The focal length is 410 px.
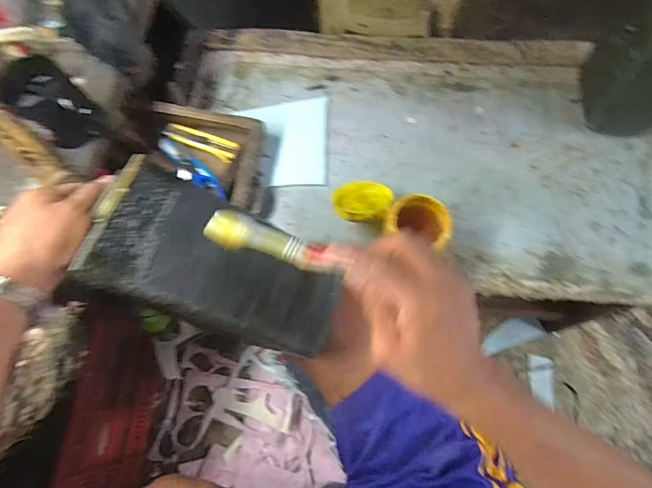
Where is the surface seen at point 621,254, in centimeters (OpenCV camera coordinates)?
(47.7, 1.7, 62.6)

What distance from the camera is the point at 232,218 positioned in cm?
33.1

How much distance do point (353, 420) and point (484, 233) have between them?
1.204 ft

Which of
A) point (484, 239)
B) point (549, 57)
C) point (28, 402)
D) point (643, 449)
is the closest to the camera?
point (28, 402)

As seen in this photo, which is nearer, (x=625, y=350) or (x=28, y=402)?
(x=28, y=402)

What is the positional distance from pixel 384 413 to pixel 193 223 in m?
0.28

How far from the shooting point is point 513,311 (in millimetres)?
1021

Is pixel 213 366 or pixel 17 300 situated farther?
pixel 213 366

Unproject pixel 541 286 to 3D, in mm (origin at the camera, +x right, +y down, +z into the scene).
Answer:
(339, 67, 621)

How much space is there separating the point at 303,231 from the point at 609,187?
522 millimetres

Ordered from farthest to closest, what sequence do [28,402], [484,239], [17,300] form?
[484,239] > [28,402] > [17,300]

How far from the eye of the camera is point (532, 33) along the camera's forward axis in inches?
55.63

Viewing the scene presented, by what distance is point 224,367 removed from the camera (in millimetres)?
1076

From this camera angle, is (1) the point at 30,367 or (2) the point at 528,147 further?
(2) the point at 528,147

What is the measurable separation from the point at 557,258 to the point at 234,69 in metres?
0.69

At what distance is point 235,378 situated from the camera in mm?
1067

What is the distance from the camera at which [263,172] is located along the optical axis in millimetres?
709

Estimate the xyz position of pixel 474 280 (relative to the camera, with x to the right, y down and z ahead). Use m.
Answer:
(0.233, 0.056, 0.625)

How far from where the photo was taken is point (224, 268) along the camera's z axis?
14.79 inches

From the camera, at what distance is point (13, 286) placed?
0.31 metres

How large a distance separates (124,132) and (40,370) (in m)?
0.38

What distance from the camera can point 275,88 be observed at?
78.8 cm

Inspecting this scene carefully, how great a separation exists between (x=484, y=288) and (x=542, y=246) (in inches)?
4.81
